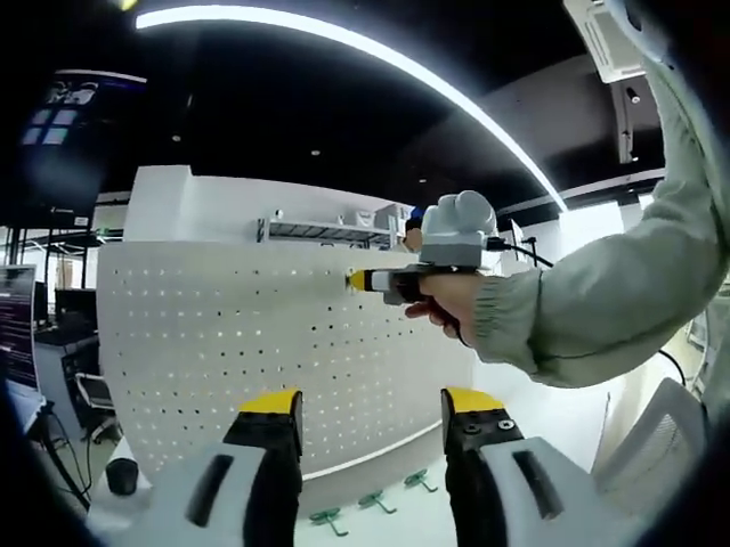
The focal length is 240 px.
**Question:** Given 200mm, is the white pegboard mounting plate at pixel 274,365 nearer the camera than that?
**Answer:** no

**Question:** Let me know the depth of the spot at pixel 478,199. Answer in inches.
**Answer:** 7.9in or so.

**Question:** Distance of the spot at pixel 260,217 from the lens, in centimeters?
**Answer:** Roughly 257.2cm from the viewpoint.

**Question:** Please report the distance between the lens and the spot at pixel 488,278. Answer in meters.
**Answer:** Somewhere near 0.191m.

